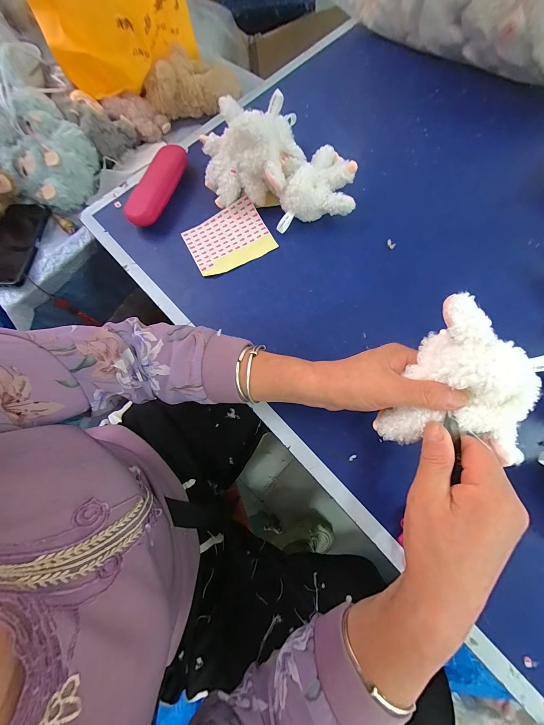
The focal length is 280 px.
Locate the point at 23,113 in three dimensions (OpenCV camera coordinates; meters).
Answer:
(-0.386, -0.387, 0.429)

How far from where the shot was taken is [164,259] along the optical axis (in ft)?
1.386

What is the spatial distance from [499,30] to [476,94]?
7.8 cm

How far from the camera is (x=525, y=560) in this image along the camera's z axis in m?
0.282

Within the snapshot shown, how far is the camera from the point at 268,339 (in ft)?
1.221

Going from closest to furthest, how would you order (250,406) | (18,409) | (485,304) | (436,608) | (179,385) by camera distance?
(436,608) < (18,409) < (179,385) < (250,406) < (485,304)

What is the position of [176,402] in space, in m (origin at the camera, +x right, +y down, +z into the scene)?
(-0.119, 0.050, 0.346)

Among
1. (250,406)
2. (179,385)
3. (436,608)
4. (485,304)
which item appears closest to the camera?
(436,608)

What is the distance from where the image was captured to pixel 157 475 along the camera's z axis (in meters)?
0.383

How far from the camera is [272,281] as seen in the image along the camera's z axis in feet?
1.299

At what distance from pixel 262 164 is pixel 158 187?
0.164 meters

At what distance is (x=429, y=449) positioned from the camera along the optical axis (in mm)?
221

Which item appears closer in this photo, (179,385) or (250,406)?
(179,385)

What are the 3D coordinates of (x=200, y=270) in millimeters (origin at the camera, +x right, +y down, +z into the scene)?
(-107, -137, 410)

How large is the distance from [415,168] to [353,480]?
0.478 metres

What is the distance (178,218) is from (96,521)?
1.351 feet

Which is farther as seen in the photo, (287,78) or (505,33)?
(287,78)

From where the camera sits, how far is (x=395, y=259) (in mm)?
403

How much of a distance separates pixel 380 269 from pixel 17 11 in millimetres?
893

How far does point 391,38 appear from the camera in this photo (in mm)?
525

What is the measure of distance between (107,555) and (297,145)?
551 mm

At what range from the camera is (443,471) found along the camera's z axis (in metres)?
0.210

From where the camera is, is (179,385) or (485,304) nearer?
(179,385)
